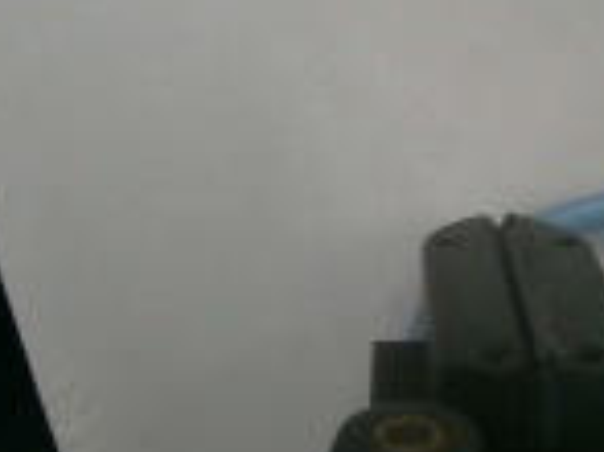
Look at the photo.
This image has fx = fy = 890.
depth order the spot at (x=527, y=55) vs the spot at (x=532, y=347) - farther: The spot at (x=527, y=55).
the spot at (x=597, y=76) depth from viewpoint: 11.6 cm.
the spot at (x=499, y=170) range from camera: 11.6 cm.
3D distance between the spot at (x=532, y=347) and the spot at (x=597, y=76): 5.4 cm.
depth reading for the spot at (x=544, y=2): 12.1 cm.
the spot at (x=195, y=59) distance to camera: 13.3 cm.
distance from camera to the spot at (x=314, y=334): 11.8 cm.
